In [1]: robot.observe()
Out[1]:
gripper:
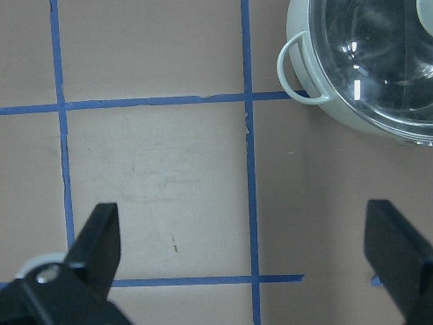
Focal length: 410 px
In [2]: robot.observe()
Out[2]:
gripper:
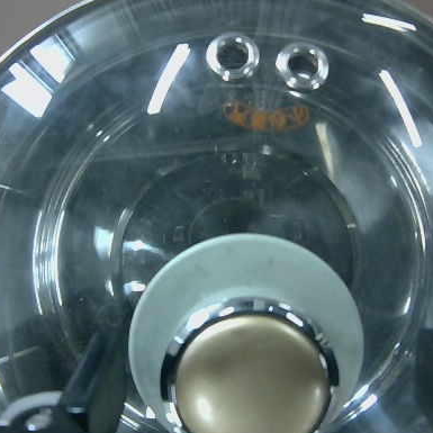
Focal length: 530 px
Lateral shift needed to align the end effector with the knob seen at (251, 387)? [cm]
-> 0.6 cm left
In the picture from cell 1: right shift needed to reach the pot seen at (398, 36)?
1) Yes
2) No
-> 1
